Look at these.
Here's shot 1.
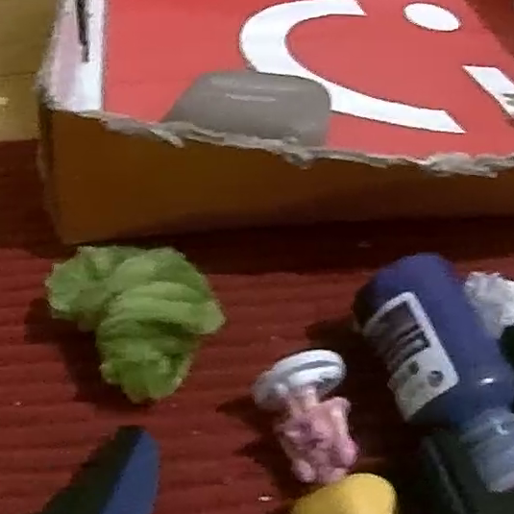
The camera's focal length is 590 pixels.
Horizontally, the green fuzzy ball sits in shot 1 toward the left.
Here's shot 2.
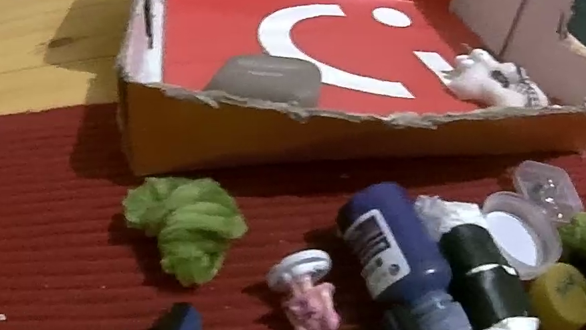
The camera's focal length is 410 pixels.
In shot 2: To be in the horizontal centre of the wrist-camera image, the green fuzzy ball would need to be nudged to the right.
